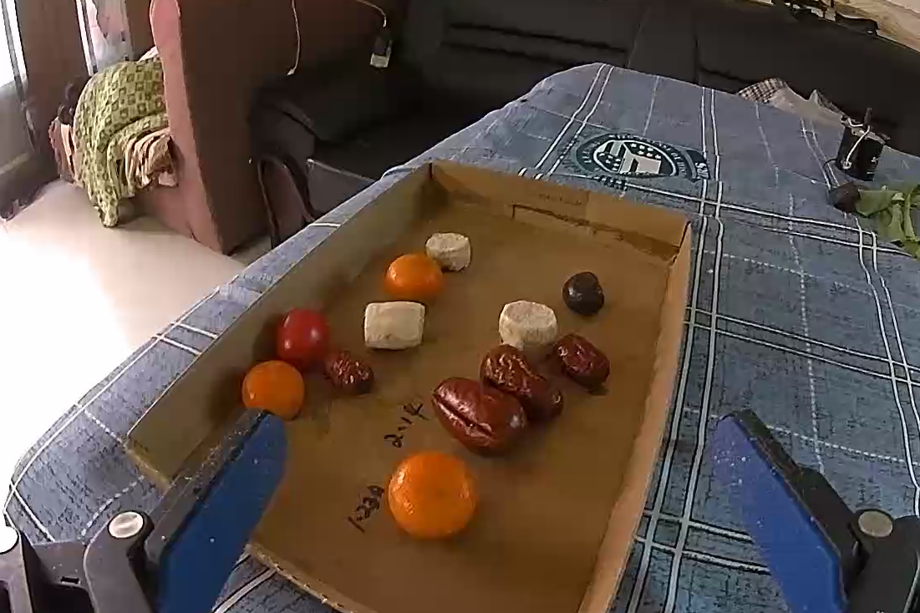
After rotating the picture half a turn, is the dark round fruit at 584,292 on the left or right of the red tomato at 302,335?
left
Which side of the red tomato at 302,335, left or right from the camera's view, can a gripper come in from sideways with no risk of bumping the largest date?
left
After rotating the image 180 degrees, would the largest date be shown higher than the dark round fruit at 584,292?
yes
